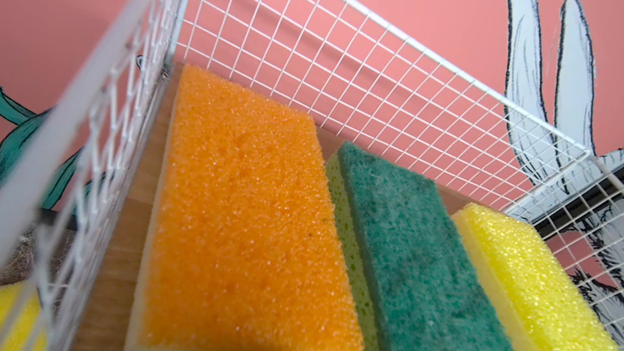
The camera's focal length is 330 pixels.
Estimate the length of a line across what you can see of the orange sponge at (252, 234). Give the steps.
Physical size: about 6.8 cm
Endpoints: (152, 214), (341, 252)
Size in the image = sqrt((341 - 152)^2 + (252 - 214)^2) = 193 px
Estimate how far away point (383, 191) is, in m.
0.166
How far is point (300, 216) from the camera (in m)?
0.127
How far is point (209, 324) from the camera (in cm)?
8.8
